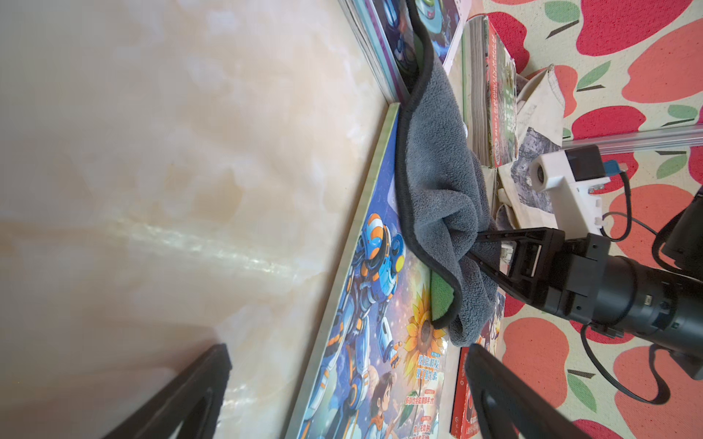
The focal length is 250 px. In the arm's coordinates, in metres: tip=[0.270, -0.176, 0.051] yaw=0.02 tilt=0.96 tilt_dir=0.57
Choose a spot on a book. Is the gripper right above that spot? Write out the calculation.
Book: pixel (380, 322)
Going straight down, the gripper lands at: (286, 324)
Error right in the picture ≈ 0.073 m
Error up in the picture ≈ -0.021 m
Picture right, in the arm's axes = (cos(yaw), sin(yaw)) = (cos(0.02), sin(0.02)) = (1.000, 0.020)
Picture up, in the arm's axes = (-sin(yaw), cos(yaw)) = (-0.020, 1.000)
Move = error right · picture right + error up · picture up = 0.073 · (1.000, 0.020) + (-0.021) · (-0.020, 1.000) = (0.073, -0.020) m
Goal = tip + move = (0.270, -0.176) + (0.073, -0.020) = (0.343, -0.196) m
Distance to move = √(0.073² + (-0.020)²) = 0.076 m
Lined up (within 0.02 m)? 0.076 ≥ 0.02, so no
